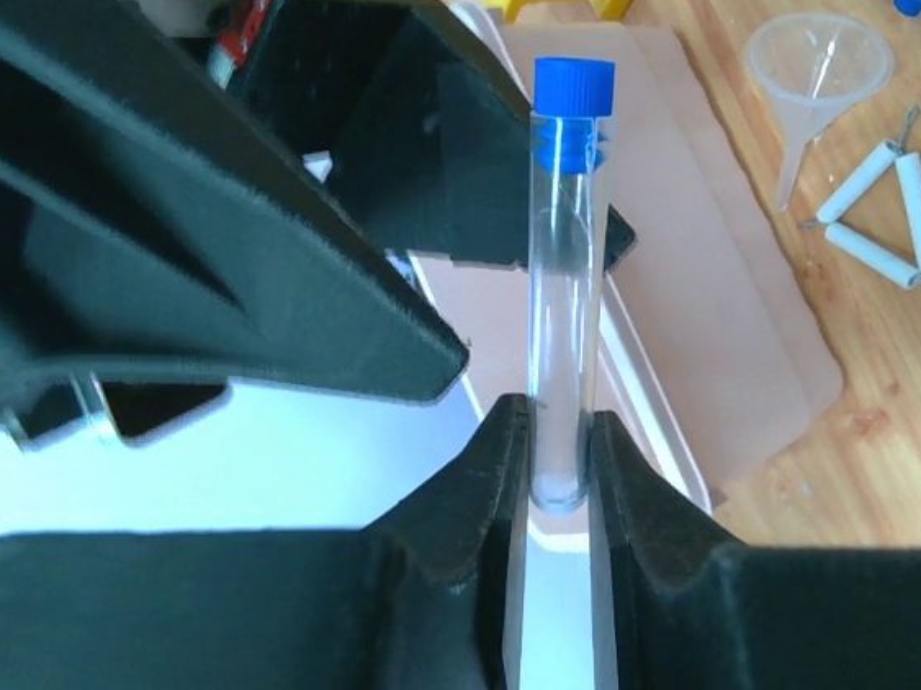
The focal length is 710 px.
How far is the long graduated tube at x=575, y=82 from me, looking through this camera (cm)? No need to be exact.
about 10 cm
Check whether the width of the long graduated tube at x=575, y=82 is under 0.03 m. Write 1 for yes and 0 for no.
1
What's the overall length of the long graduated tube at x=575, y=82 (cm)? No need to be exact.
about 8 cm
